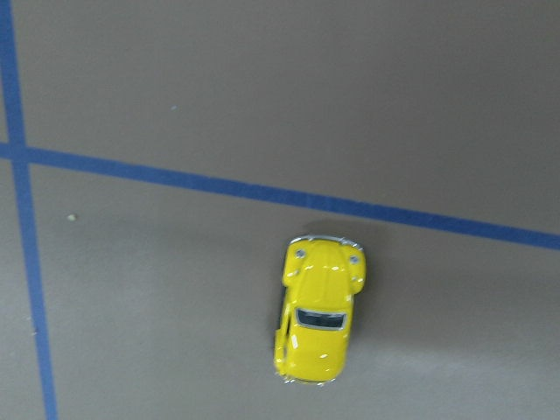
need width of the yellow beetle toy car at (324, 276) -> 1.6 in
Guess the length of the yellow beetle toy car at (324, 276). -> 3.6 in
